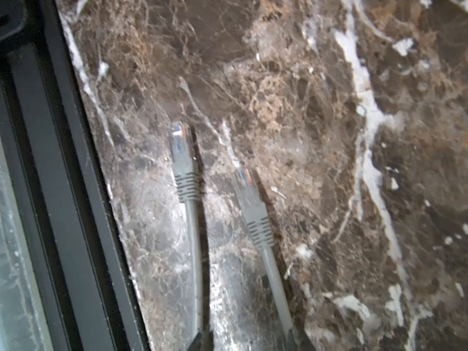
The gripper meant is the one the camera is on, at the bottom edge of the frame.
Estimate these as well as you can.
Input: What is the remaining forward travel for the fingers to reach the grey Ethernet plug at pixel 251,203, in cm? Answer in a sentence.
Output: To be level with the grey Ethernet plug at pixel 251,203, the gripper must still advance 5.5 centimeters.
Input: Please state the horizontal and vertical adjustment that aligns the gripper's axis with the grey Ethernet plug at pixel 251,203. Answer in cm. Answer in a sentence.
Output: To line the gripper up with the grey Ethernet plug at pixel 251,203 in its own frame, it should move 0.2 centimeters right and 2.9 centimeters up.
